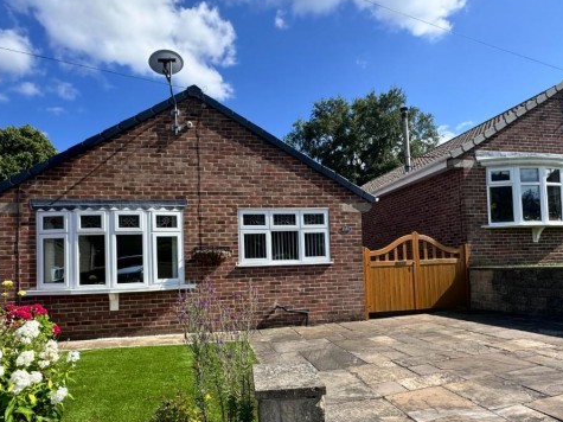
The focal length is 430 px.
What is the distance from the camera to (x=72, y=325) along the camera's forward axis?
8.33m

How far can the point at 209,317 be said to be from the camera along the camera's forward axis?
3.94 metres

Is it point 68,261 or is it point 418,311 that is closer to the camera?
point 68,261

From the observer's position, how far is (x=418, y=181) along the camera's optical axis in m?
13.3

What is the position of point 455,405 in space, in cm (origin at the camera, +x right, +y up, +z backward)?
(167, -187, -397)

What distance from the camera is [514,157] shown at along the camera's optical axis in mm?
11541

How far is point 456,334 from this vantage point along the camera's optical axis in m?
7.47

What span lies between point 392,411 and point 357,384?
3.12ft

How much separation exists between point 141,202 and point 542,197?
33.5 feet

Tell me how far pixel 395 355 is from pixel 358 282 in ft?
12.0

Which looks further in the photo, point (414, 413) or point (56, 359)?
point (414, 413)

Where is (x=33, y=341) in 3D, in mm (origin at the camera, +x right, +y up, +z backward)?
(-1669, -885, -2793)

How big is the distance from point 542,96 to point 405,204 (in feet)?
15.6

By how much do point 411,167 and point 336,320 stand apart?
28.0 ft

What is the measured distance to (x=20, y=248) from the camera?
8.28m

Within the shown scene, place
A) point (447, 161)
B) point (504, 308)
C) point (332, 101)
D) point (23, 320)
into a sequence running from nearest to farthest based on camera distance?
point (23, 320) → point (504, 308) → point (447, 161) → point (332, 101)

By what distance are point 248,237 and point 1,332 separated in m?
6.66

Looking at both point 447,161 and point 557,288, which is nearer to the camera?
point 557,288

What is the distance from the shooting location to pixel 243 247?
9345 mm

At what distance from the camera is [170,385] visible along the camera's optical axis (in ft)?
15.3

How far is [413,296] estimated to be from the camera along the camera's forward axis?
406 inches

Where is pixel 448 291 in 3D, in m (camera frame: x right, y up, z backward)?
(4.18, -2.03, -10.65)

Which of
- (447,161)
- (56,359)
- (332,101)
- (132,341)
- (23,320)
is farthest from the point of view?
(332,101)
